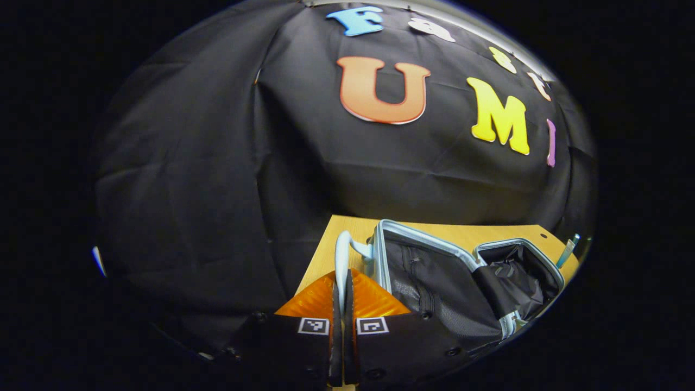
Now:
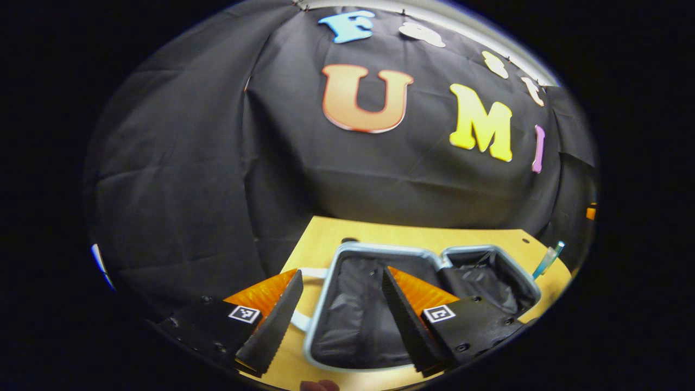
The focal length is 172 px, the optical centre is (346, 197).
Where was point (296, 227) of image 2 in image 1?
[314, 227]
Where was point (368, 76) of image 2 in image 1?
[385, 68]
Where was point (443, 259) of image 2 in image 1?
[477, 257]
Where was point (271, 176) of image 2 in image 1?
[286, 172]
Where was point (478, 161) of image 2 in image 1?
[499, 153]
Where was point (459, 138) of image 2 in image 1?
[480, 130]
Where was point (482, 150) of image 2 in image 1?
[503, 142]
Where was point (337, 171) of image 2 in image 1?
[358, 166]
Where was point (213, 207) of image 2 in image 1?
[222, 206]
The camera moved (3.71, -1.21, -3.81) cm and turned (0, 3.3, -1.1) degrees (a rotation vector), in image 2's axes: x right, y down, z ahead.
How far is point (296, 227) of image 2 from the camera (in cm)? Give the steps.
Same point in image 1: (314, 227)
Lens distortion: small
With the camera's turn undone = (314, 227) rotated by (0, -3.3, 1.1) degrees = (303, 227)
Parallax in x = 303 - 296 = 7 px, too small to triangulate
Estimated depth ≈ 61.1 cm
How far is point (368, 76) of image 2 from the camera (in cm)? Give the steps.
Same point in image 1: (385, 68)
Lens distortion: too large to triangulate
Estimated depth ≈ 43.4 cm
